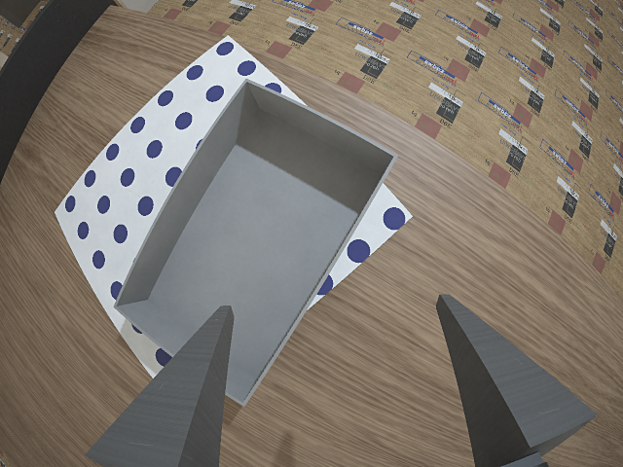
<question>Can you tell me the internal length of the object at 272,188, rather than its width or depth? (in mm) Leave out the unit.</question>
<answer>267</answer>
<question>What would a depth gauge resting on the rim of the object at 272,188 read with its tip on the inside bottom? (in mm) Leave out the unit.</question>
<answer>63</answer>
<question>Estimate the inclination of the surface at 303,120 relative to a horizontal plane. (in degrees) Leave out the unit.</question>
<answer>90</answer>
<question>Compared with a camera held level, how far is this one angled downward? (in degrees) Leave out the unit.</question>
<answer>84</answer>
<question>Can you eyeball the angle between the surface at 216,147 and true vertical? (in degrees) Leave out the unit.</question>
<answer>0</answer>
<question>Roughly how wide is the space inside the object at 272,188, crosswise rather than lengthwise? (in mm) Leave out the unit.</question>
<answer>162</answer>
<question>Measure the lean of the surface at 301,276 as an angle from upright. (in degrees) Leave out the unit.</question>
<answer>90</answer>
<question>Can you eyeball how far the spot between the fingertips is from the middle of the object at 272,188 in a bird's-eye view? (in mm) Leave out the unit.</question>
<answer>93</answer>
